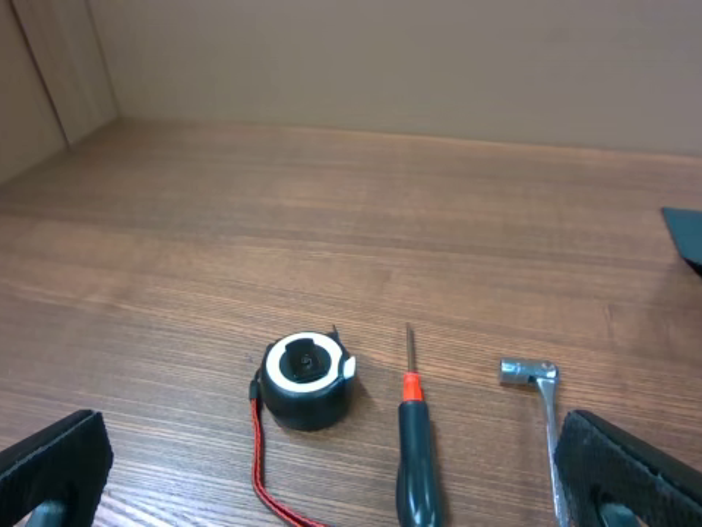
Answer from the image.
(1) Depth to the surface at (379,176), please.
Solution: 52.5 cm.
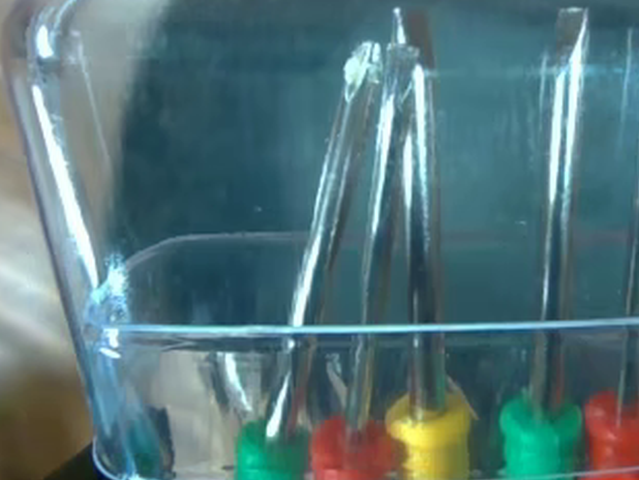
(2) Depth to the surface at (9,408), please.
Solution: 40.8 cm.
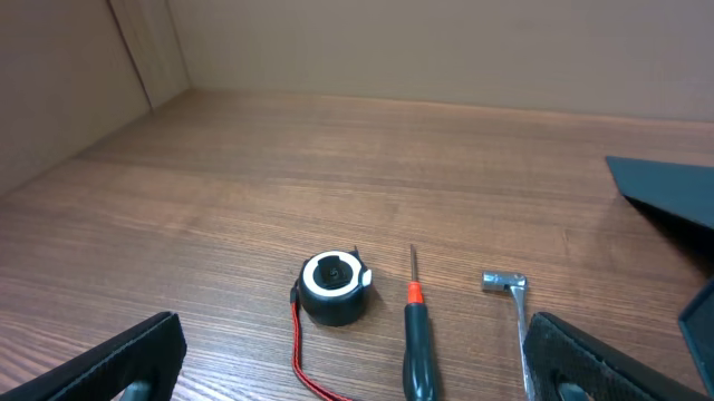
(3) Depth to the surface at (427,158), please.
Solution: 46.1 cm.
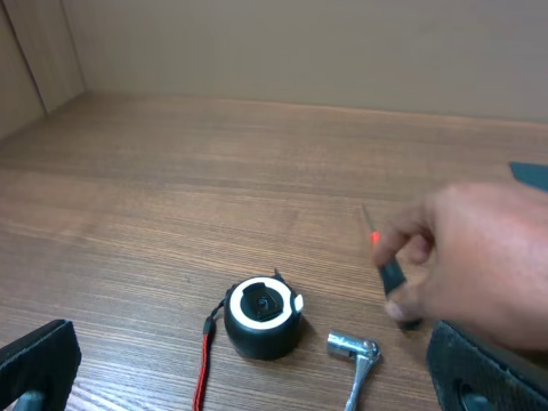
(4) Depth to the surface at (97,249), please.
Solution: 35.0 cm.
